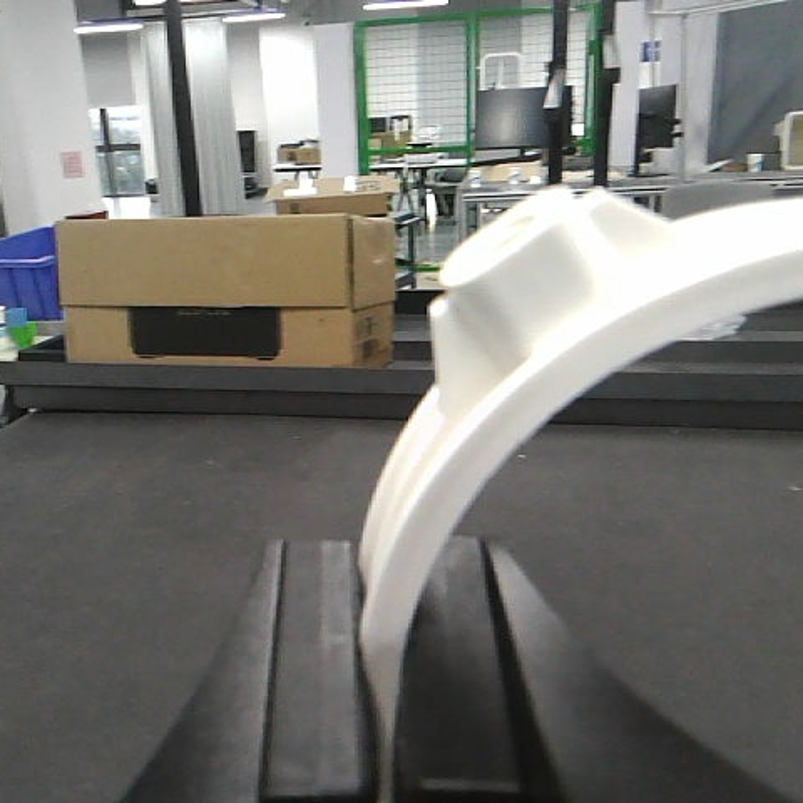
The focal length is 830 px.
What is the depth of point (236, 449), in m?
1.10
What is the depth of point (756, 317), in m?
1.59
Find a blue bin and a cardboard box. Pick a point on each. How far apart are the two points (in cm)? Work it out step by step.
Blue bin: at (10, 271), depth ≈ 188.0 cm
Cardboard box: at (178, 291), depth ≈ 118.8 cm
Offset across the image ≈ 55.4 cm
Depth offset = 188.0 - 118.8 = 69.2 cm
Straight-line distance = sqrt(offset across the image^2 + depth offset^2) = sqrt(55.4^2 + 69.2^2) = 88.6 cm
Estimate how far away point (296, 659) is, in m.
0.09
